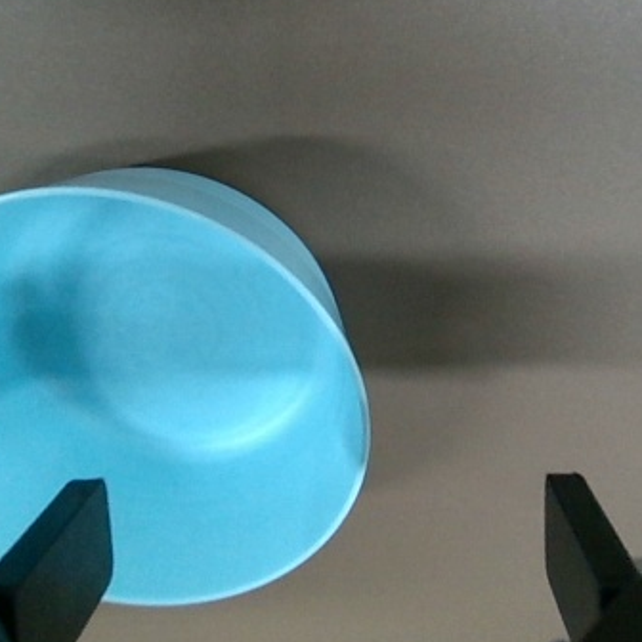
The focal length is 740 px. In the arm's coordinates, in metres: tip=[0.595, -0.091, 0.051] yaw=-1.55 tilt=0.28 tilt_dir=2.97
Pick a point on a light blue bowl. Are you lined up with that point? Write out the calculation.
Light blue bowl: at (125, 325)
Spot straight below the gripper: (341, 406)
Error right in the image: about -0.066 m
Error up in the image: about 0.008 m
Image right, in the arm's axes = (cos(yaw), sin(yaw)) = (cos(-1.55), sin(-1.55)) = (0.021, -1.000)
Image up, in the arm's axes = (-sin(yaw), cos(yaw)) = (1.000, 0.021)
Move = error right * image right + error up * image up = -0.066 * (0.021, -1.000) + 0.008 * (1.000, 0.021) = (0.007, 0.066) m
Goal = tip + move = (0.595, -0.091) + (0.007, 0.066) = (0.602, -0.025) m
Distance to move = sqrt(0.007^2 + 0.066^2) = 0.066 m
Lined up (within 0.02 m)? 0.066 >= 0.02, so no
